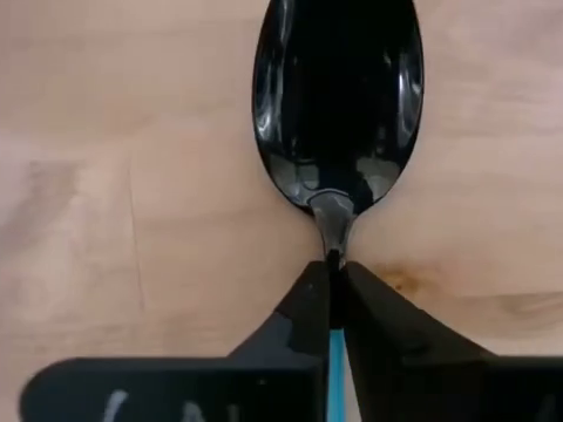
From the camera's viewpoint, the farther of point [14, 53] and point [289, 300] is point [14, 53].
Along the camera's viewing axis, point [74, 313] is 0.112 m out.
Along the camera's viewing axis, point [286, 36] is 0.095 m out.
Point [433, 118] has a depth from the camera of 0.099 m.
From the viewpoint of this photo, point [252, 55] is 0.100 m away.
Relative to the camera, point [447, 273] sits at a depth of 0.104 m.
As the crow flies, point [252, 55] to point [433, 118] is 0.050 m.
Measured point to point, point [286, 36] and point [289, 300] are 0.064 m apart.
